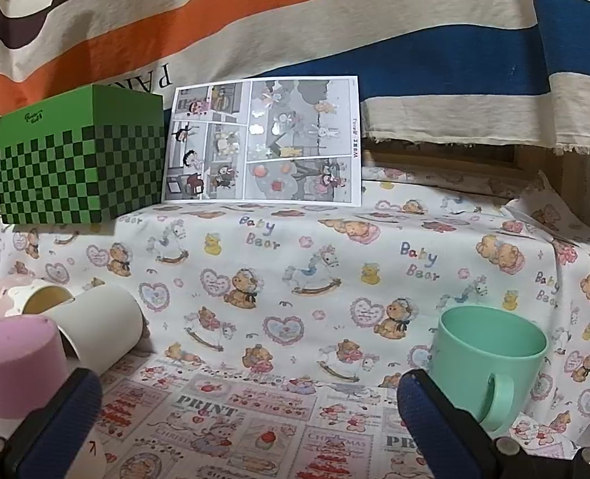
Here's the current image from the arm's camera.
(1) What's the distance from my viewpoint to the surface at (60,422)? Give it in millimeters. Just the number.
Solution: 64
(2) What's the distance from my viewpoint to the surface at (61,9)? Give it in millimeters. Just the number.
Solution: 283
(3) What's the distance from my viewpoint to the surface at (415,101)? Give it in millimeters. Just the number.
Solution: 308
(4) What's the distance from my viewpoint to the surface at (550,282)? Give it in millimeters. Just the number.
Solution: 244
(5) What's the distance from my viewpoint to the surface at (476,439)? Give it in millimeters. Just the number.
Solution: 67
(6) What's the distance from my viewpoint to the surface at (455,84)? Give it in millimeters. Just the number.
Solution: 272
